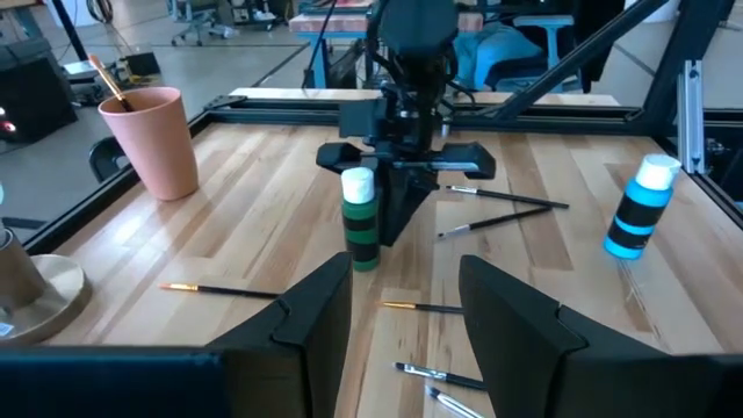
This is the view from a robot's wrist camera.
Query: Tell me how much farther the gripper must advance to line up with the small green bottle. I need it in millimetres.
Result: 206 mm
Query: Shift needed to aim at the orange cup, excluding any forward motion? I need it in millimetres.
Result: Left 256 mm / up 2 mm
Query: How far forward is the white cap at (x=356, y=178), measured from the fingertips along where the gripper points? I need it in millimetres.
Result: 205 mm
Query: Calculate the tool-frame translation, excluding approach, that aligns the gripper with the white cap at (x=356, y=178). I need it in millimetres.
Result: Left 25 mm / down 25 mm
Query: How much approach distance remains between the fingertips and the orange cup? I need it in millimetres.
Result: 319 mm
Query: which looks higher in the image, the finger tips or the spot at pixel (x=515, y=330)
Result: The finger tips
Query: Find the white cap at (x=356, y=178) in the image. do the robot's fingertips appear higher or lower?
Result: Lower
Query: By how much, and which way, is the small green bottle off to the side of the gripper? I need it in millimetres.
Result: Left 22 mm
